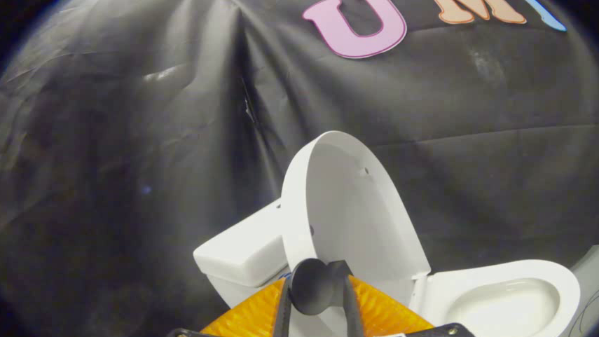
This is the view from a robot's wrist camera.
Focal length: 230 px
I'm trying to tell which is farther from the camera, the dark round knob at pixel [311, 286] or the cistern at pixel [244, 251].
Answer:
the cistern
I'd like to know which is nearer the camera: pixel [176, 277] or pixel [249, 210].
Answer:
pixel [176, 277]
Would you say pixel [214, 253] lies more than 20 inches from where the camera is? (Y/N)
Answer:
N
